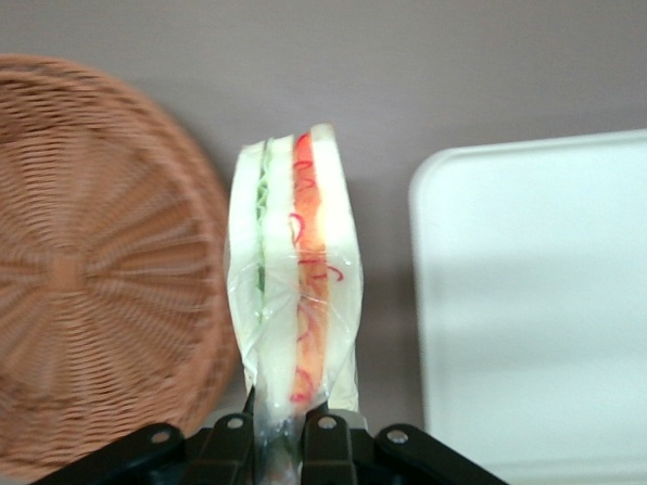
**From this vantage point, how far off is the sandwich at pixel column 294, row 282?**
14.9 centimeters or so.

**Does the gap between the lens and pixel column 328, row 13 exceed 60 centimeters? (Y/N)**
N

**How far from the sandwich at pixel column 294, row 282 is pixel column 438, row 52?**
Roughly 23.4 centimeters in a straight line.

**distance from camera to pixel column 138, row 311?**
Looks like 32.1 centimeters.

